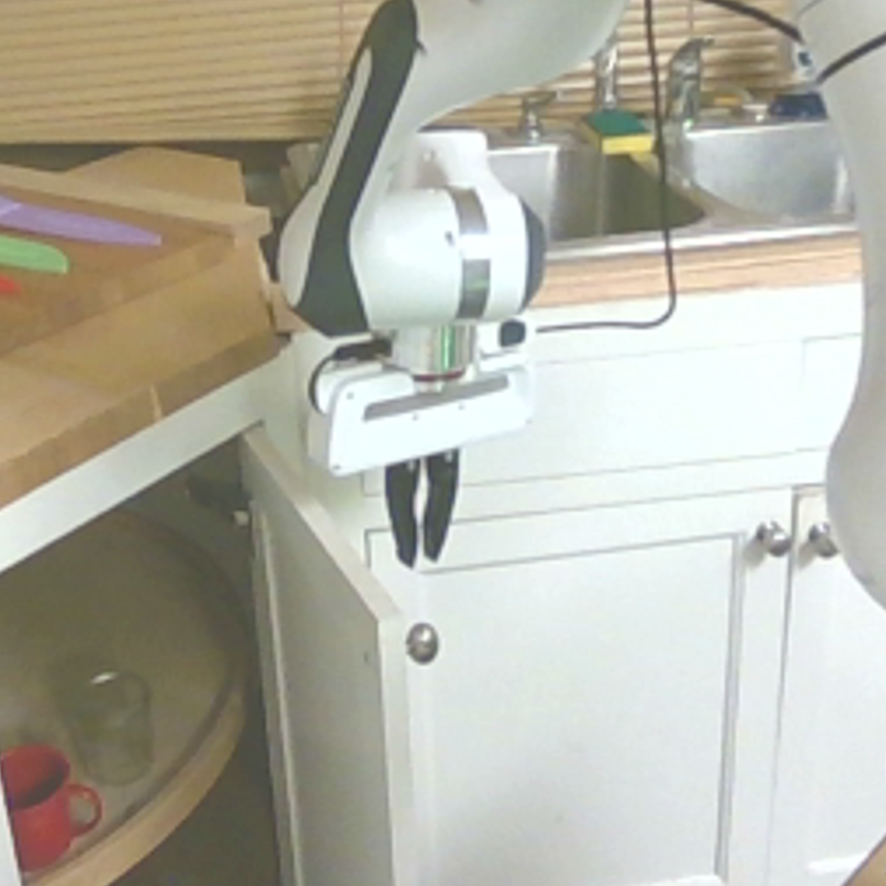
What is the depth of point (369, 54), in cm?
82.2
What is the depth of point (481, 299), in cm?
92.8
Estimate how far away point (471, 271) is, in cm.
91.7
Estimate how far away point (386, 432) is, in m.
1.052
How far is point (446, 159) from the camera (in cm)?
97.5
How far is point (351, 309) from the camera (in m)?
0.910
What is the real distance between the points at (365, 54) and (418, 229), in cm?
13.5
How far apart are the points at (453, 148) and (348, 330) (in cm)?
16.1
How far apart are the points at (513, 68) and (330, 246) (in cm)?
17.4
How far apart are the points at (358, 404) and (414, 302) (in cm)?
14.0
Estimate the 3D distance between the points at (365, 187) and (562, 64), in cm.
14.3
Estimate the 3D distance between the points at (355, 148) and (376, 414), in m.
0.270
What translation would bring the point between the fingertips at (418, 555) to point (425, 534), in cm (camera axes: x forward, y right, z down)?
0.6, 0.6, -1.6
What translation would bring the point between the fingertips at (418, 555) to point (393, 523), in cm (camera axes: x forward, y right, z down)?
-1.6, -2.1, -2.8
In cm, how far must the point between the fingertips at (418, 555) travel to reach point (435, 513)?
4.0
